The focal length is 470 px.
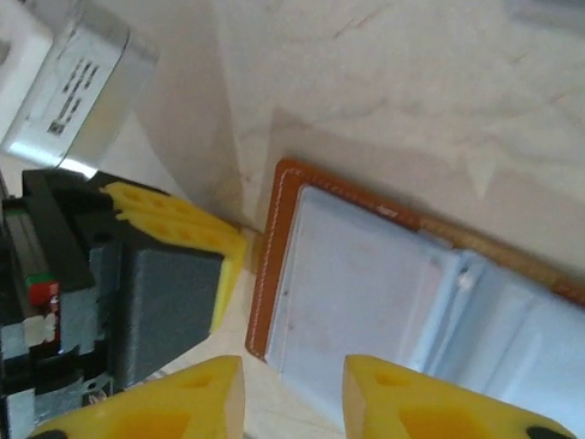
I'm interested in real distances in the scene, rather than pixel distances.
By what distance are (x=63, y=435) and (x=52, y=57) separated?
8.0 centimetres

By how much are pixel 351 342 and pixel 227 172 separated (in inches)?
3.42

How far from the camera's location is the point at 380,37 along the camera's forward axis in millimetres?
148

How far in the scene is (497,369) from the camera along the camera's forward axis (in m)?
0.153

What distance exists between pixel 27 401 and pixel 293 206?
0.352ft

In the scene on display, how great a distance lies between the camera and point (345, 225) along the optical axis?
170 millimetres

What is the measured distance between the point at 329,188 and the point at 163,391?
111mm

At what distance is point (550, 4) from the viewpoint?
0.121 m

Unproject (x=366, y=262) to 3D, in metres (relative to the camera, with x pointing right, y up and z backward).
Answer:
(0.026, -0.015, -0.169)

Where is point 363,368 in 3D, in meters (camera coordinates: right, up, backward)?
(0.012, -0.026, -0.083)

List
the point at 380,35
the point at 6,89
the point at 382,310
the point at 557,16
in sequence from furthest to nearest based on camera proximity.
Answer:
the point at 382,310
the point at 380,35
the point at 557,16
the point at 6,89

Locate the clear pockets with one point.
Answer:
[351, 284]

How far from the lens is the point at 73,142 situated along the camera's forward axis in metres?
0.119

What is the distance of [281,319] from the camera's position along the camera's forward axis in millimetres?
207

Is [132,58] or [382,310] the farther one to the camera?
[382,310]

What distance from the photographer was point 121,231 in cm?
15.0

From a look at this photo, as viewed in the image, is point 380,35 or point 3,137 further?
point 380,35

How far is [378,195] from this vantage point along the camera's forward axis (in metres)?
0.168
